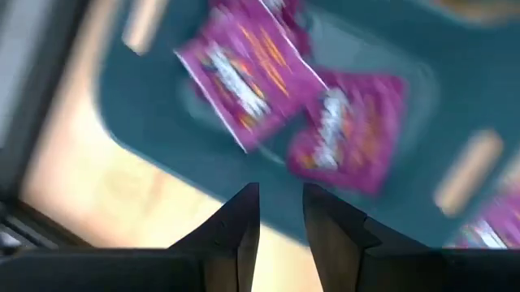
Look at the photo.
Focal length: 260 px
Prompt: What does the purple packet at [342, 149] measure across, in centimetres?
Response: 6.6

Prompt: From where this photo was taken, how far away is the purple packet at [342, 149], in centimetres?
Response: 19.3

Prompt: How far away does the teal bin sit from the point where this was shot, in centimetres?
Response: 15.8

